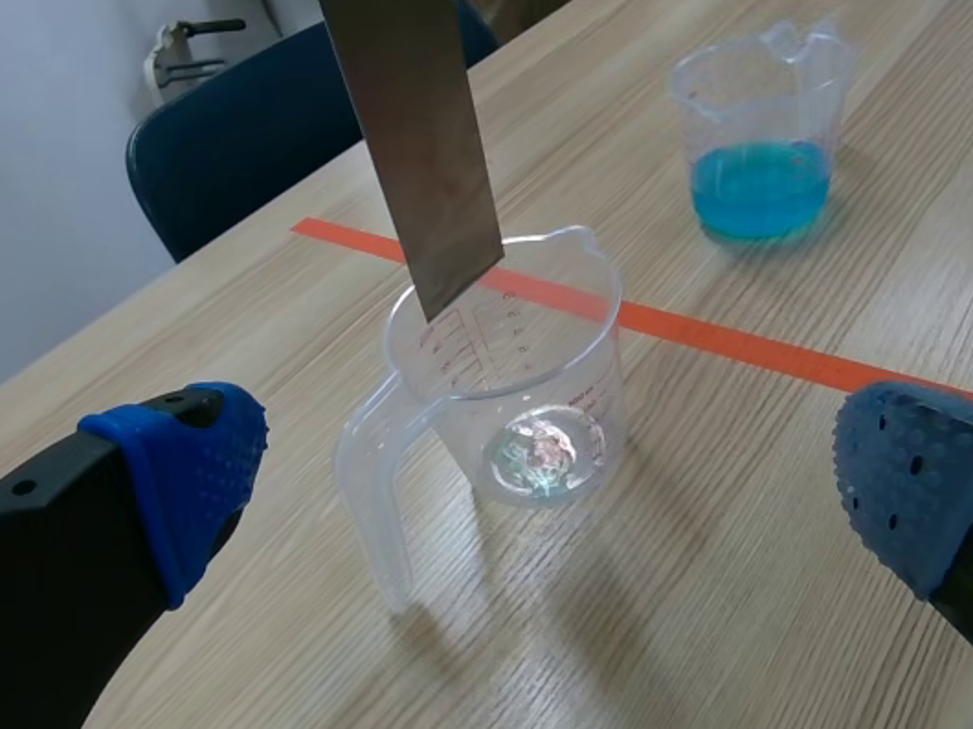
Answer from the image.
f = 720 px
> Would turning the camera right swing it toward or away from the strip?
Toward
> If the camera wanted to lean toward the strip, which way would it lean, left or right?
Right
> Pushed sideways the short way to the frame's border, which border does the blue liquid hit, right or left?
Right
